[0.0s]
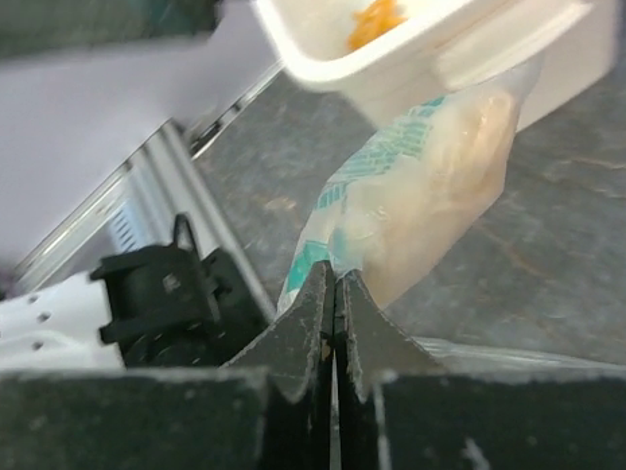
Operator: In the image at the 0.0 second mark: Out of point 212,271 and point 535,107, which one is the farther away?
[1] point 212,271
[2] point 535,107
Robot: 1
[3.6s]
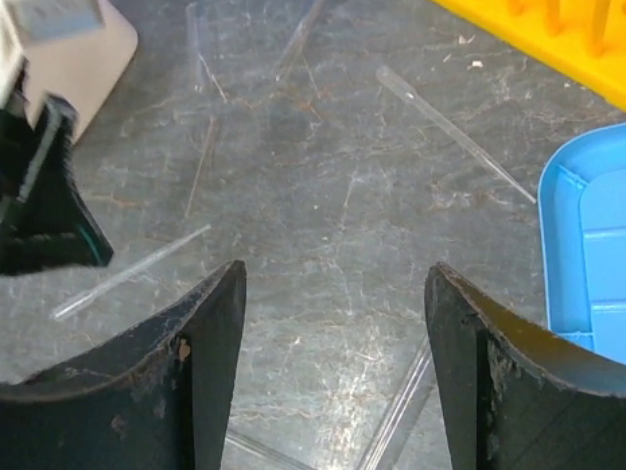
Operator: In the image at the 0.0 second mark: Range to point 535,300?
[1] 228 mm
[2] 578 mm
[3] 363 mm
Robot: 3
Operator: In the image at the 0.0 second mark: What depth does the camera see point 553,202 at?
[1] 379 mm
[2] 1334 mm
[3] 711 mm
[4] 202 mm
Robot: 1
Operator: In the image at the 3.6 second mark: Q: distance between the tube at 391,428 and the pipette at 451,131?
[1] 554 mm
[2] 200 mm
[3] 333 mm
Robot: 2
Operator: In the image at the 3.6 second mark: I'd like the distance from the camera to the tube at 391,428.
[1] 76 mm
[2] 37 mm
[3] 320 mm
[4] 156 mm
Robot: 3
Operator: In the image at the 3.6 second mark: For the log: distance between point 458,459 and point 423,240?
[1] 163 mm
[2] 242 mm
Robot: 2
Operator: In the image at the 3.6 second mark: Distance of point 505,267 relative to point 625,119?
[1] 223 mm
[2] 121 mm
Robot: 2
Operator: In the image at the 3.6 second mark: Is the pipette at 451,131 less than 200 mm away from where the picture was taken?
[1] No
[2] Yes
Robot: 1
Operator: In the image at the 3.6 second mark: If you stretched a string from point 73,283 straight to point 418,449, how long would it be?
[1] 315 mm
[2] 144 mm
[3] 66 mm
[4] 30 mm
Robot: 1
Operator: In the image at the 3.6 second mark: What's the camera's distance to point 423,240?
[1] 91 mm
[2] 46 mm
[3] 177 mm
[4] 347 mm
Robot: 4
